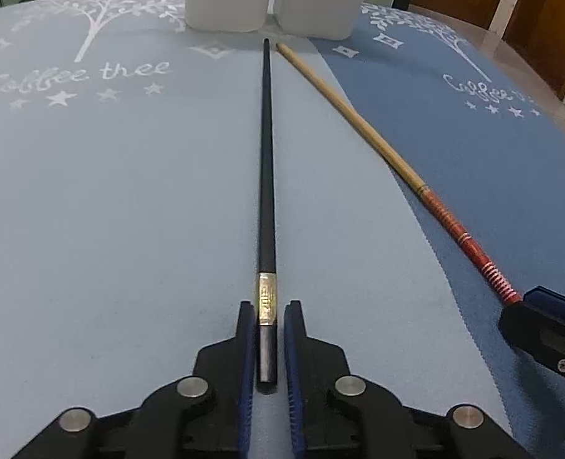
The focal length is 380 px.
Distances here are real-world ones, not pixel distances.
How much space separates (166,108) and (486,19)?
3.092m

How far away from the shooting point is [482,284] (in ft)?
0.502

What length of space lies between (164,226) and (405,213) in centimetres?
10.7

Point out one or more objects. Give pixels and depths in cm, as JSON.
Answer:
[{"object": "black chopstick", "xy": [267, 164], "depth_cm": 17.1}, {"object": "pale blue mat", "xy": [19, 227], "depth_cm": 13.1}]

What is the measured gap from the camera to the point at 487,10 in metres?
2.253

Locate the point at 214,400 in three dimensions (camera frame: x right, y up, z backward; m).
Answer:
(-0.014, -0.036, -0.074)

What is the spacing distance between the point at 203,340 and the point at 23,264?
0.251 ft

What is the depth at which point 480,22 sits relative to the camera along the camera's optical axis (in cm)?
233.0

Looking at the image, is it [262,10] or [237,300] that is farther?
[262,10]

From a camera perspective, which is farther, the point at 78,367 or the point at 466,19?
the point at 466,19

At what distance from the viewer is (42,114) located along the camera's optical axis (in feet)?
0.575

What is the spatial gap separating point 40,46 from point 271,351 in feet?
0.897

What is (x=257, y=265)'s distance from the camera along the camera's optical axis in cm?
14.2

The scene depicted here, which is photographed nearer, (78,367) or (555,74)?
(78,367)

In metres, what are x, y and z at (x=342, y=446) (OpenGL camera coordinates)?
(0.012, -0.041, -0.064)

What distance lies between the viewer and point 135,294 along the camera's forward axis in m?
0.125

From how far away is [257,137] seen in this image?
0.617ft

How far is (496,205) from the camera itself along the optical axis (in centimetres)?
19.0
